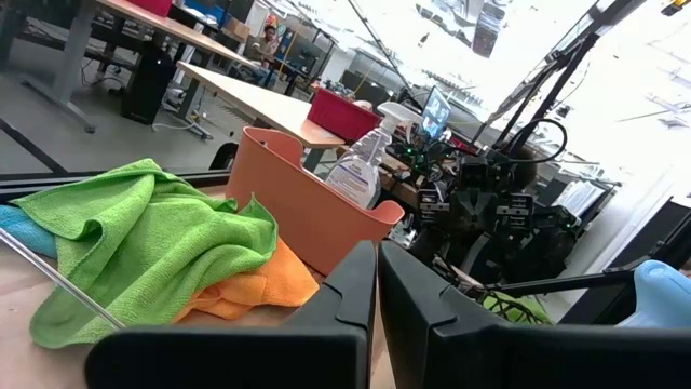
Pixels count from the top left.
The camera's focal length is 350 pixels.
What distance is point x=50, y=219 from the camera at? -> about 0.30 meters
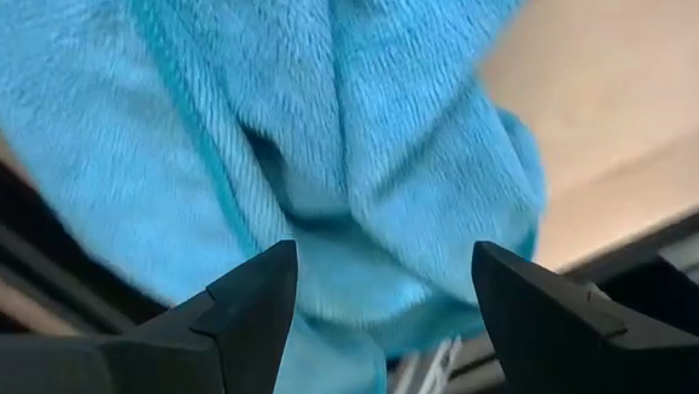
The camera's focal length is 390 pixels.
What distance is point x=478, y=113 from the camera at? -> about 0.13 meters
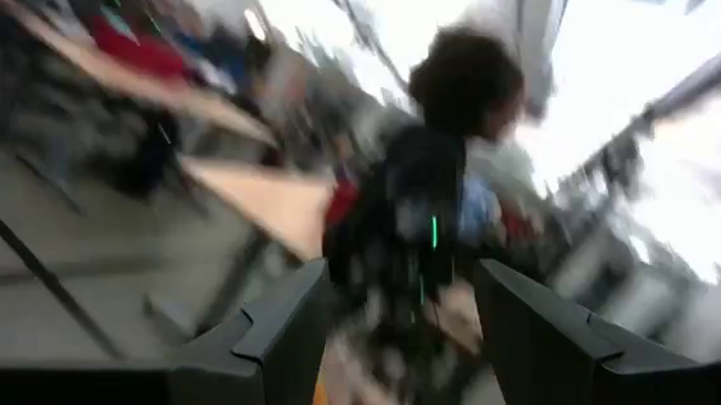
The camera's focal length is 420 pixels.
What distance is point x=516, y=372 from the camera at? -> about 0.08 meters
